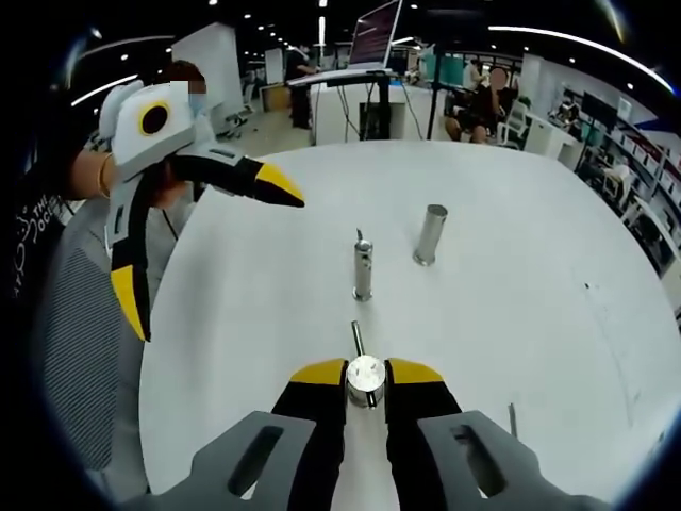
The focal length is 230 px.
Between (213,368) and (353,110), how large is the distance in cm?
198.7

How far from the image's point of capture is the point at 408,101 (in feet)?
5.06

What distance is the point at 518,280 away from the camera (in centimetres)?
21.2

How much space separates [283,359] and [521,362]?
21.6 cm

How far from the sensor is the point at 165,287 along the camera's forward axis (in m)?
0.21

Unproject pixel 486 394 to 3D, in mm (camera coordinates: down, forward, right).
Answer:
(112, 138, 110)

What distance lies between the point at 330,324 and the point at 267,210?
0.657 feet

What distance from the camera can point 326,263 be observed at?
0.773ft

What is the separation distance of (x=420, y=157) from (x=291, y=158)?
0.27 m

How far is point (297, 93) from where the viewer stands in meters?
2.65

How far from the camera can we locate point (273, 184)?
0.16m

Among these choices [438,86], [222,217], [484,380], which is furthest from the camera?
[438,86]

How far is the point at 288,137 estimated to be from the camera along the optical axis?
8.847 feet

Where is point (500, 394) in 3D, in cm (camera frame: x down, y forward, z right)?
(11.4, 13.5, 12.4)

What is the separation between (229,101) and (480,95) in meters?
3.75

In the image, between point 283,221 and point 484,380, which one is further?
point 283,221

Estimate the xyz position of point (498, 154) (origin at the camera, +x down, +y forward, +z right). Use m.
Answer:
(-0.290, 0.480, 0.398)

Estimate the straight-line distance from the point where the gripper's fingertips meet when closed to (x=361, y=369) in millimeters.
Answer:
18

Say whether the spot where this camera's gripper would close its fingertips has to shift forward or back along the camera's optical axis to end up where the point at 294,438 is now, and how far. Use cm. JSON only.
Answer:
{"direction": "back", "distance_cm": 8.0}

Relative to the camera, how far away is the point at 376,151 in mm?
436

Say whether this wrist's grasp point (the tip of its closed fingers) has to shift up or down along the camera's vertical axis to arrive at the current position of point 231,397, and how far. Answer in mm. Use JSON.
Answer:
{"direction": "down", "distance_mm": 53}

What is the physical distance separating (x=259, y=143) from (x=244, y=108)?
4.195 ft

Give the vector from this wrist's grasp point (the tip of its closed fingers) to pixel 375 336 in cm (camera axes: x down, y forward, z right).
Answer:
(0.3, 5.6, 1.3)

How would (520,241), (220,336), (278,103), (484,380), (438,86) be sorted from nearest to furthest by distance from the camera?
(484,380) → (220,336) → (520,241) → (438,86) → (278,103)

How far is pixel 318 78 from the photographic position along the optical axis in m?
0.40

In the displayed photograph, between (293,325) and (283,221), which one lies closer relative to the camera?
(293,325)

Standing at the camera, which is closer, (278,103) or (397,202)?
(397,202)
